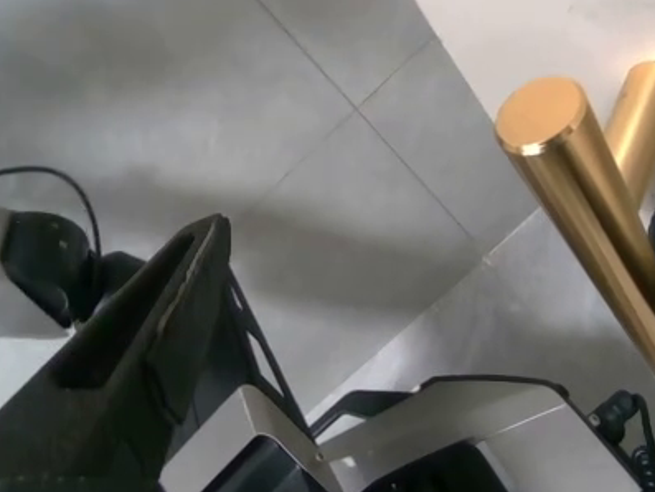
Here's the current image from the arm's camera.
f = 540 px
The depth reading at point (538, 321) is 31.9 in.
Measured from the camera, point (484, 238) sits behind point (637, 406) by 8.0 in.
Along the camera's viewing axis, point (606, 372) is 27.9 in out.
